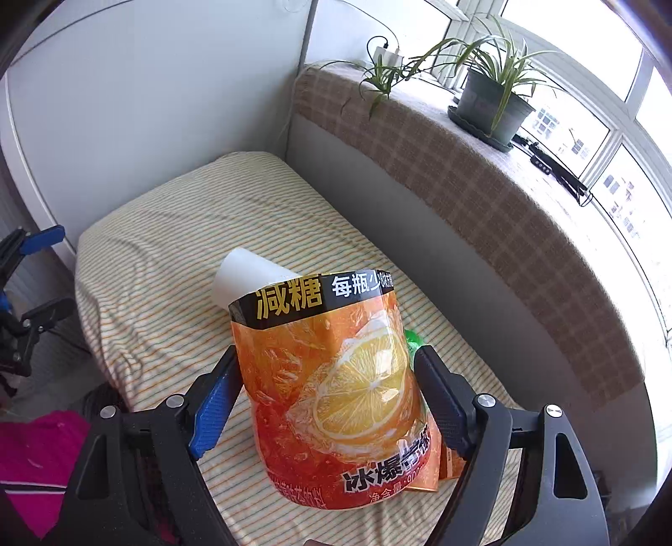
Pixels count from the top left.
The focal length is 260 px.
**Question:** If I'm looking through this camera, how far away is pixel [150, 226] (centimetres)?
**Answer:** 34.3 centimetres

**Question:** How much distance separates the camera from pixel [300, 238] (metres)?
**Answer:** 0.383 metres

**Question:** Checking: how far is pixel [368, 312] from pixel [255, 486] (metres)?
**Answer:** 0.241 metres

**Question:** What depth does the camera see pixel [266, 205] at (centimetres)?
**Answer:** 41.2 centimetres

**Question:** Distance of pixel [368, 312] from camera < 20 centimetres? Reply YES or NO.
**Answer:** YES

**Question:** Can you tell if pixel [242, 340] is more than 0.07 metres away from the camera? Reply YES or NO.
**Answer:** YES

